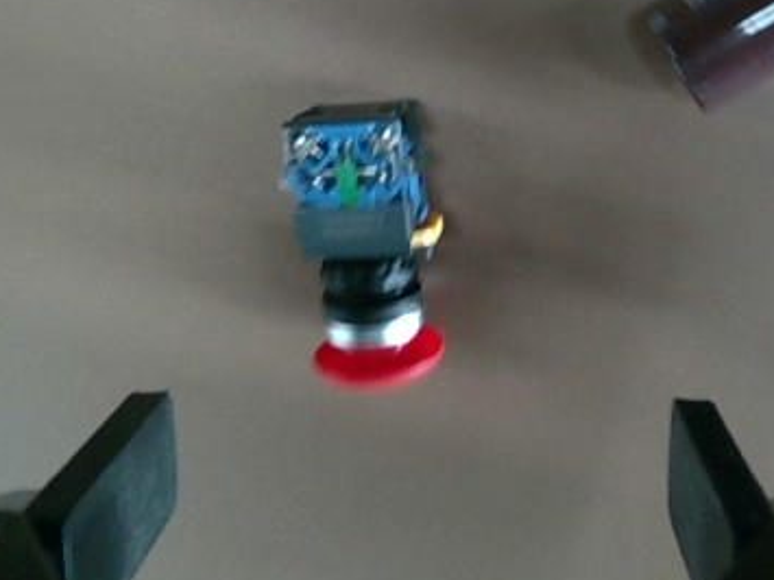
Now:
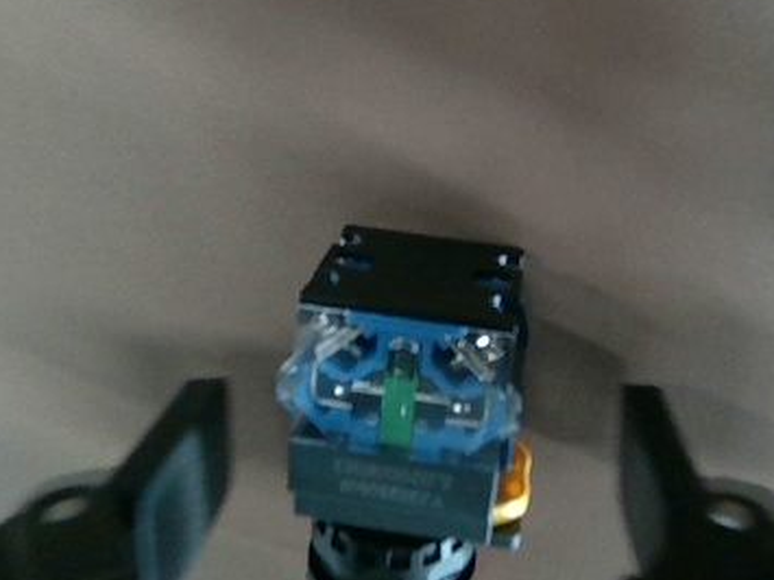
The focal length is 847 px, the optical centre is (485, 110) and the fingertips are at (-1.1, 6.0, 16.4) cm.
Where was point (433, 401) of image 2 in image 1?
[366, 174]
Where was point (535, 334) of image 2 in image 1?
[430, 148]
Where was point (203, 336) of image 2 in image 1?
[239, 210]
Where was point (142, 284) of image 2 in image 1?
[198, 183]
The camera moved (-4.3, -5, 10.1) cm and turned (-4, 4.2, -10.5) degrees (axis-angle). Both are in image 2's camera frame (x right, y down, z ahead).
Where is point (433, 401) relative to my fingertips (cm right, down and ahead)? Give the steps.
In image 1: (366, 174)
Lens distortion: small
Without the rotation = (366, 174) rotated by (4, -4.2, 10.5) degrees = (298, 87)
Shift in y = 87 - 401 = -314 px
Pixels from centre = 87 - 110 = -23 px
Depth = (focal length * move down - pixels from centre * move ahead) / shift = (847 * (-5) - (-23) * 10.1) / (-314) = (-4235 - (-232.3)) / (-314) = -4002.7 / (-314) = 12.7 cm
Right of the camera = (x - centre x) * depth / focal length = (433 - 485) * 12.7 / 847 = -0.8 cm
Down from the camera = (y - centre y) * depth / focal length = (401 - 110) * 12.7 / 847 = 4.4 cm
Offset = (right, down, depth) - fingertips = (-0.8, 4.4, 12.7) - (-1.1, 6.0, 16.4) = (0.3, -1.6, -3.7) cm
Between the fingers? no
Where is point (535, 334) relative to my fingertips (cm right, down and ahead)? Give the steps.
In image 1: (430, 148)
Lens distortion: small
Without the rotation = (430, 148) rotated by (4, -4.2, 10.5) degrees = (367, 73)
Shift in y = 73 - 334 = -261 px
Pixels from centre = 73 - 110 = -37 px
Depth = (focal length * move down - pixels from centre * move ahead) / shift = (847 * (-5) - (-37) * 10.1) / (-261) = (-4235 - (-373.7)) / (-261) = -3861.3 / (-261) = 14.8 cm
Right of the camera = (x - centre x) * depth / focal length = (535 - 485) * 14.8 / 847 = 0.9 cm
Down from the camera = (y - centre y) * depth / focal length = (334 - 110) * 14.8 / 847 = 3.9 cm
Offset = (right, down, depth) - fingertips = (0.9, 3.9, 14.8) - (-1.1, 6.0, 16.4) = (2.0, -2.1, -1.6) cm
Between the fingers? no
